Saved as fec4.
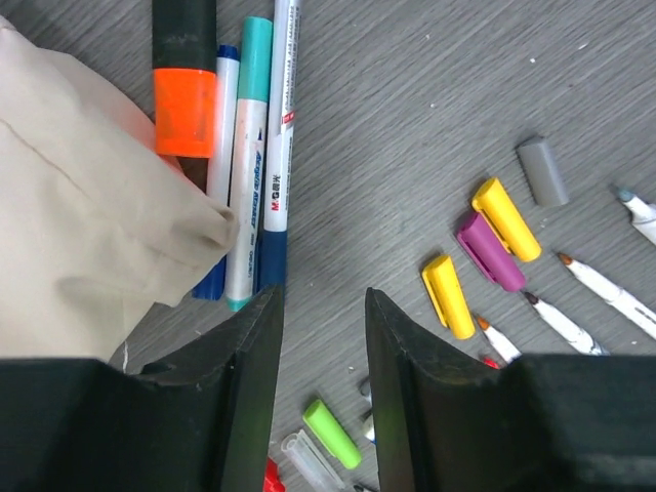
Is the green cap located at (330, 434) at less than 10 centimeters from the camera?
No.
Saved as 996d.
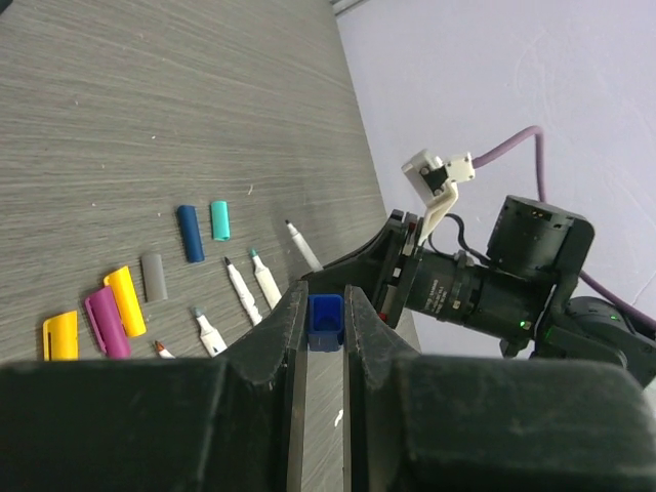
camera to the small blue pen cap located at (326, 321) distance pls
About 12.6 centimeters from the camera.
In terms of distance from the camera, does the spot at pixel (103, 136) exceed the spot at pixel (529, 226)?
No.
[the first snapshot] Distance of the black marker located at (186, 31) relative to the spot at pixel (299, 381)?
16.4 centimeters
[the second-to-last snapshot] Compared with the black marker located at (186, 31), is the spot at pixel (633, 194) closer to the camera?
No.
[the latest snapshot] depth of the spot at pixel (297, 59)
51.0 centimeters, roughly.
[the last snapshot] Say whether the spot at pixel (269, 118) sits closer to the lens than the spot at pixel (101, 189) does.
No.
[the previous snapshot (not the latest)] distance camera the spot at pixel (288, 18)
Somewhere near 15.2 centimeters.
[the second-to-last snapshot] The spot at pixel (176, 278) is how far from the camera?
14.6 centimeters, roughly.
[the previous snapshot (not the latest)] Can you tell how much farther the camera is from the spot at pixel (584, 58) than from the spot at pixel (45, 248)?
Just about 4.1 centimeters.
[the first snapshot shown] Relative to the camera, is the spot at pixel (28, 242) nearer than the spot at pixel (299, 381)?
Yes.
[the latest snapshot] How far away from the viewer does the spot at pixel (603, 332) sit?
Approximately 29.3 centimeters.
